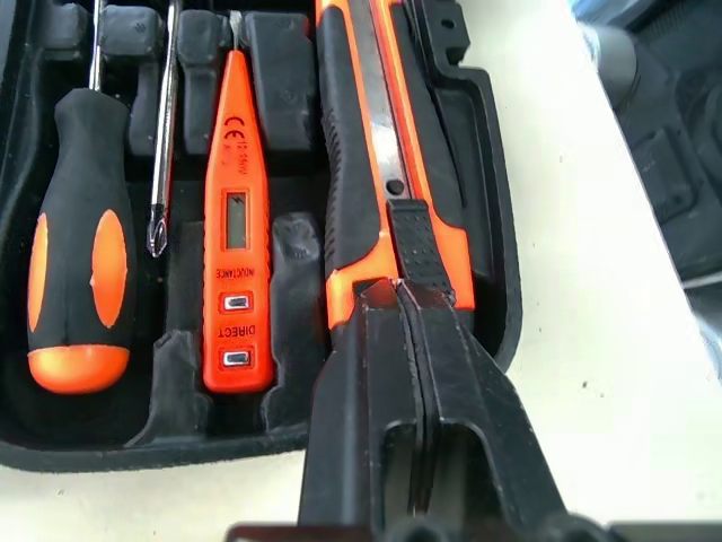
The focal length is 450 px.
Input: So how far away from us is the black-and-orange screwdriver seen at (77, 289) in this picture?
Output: 10.7 cm.
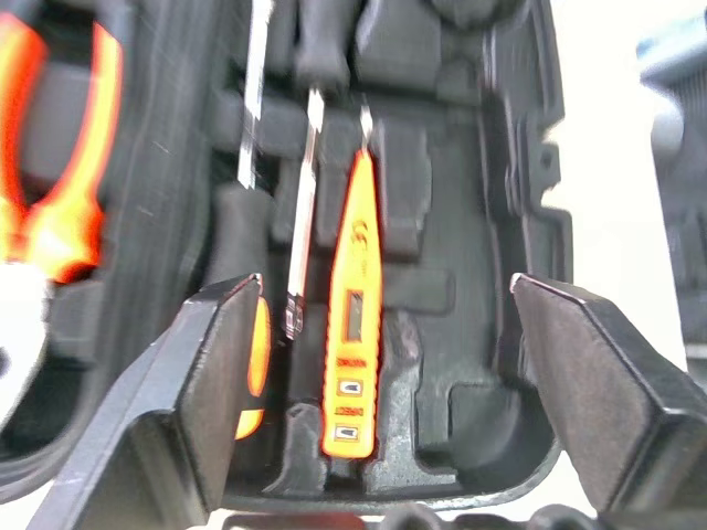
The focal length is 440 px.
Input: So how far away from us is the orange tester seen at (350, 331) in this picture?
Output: 14.8 cm.
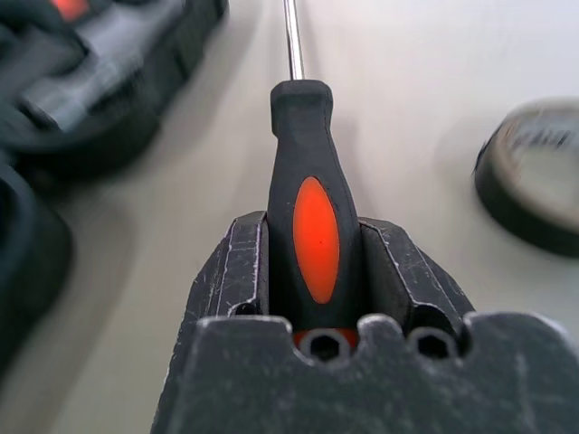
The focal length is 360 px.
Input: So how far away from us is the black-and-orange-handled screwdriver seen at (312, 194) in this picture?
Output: 8.6 cm.
